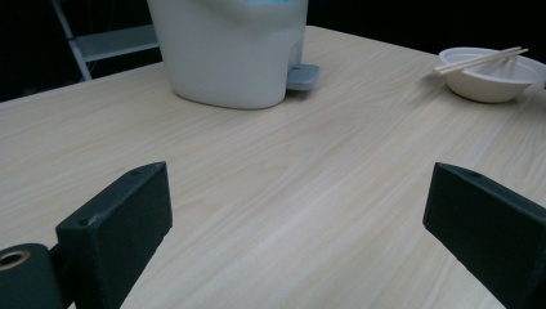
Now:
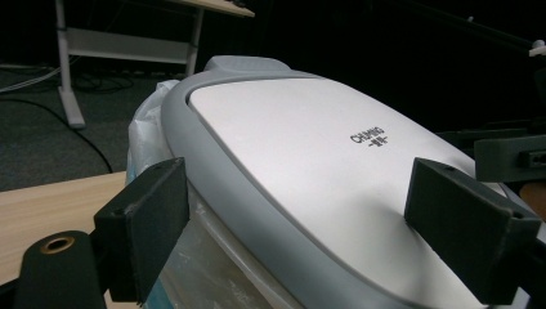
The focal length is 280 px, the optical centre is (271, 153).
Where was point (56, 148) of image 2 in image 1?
hidden
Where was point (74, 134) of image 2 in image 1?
hidden
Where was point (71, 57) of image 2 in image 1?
[88, 64]
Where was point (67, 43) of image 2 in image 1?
[80, 50]
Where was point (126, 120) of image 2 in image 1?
hidden
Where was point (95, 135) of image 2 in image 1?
hidden
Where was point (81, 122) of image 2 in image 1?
hidden
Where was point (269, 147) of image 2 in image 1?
out of view
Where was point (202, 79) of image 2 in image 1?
out of view
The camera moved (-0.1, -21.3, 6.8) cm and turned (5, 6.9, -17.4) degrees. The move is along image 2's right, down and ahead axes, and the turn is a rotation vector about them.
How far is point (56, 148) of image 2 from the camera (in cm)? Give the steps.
In image 1: hidden, so can't triangulate
Depth by eye ≈ 133.2 cm
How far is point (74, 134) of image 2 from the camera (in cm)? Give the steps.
In image 1: hidden, so can't triangulate
Depth by eye ≈ 144.8 cm
